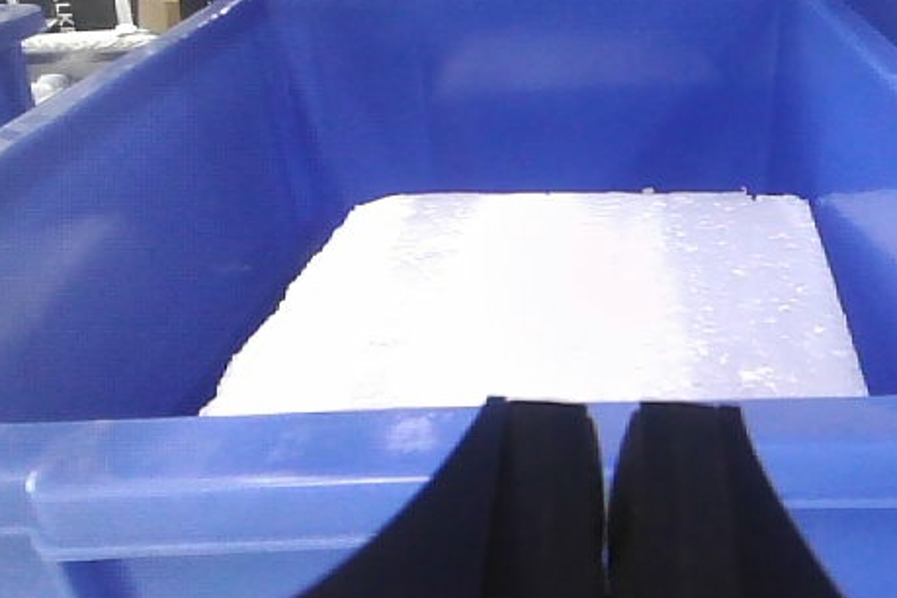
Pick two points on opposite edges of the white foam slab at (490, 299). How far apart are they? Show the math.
Real size ≈ 24.7 cm
Edges: (283, 305), (836, 289)
Apparent size = √((836 − 283)² + (305 − 289)²) = 553 px
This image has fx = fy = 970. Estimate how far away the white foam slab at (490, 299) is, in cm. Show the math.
Depth = focal length × real size / apparent size = 970 × 24.7 / 553 = 43.3 cm
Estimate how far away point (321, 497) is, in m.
0.17
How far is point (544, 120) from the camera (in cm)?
62.1
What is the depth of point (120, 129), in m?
0.41
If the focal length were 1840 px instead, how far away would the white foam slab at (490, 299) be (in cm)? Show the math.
Depth = focal length × real size / apparent size = 1840 × 24.7 / 553 = 82.2 cm
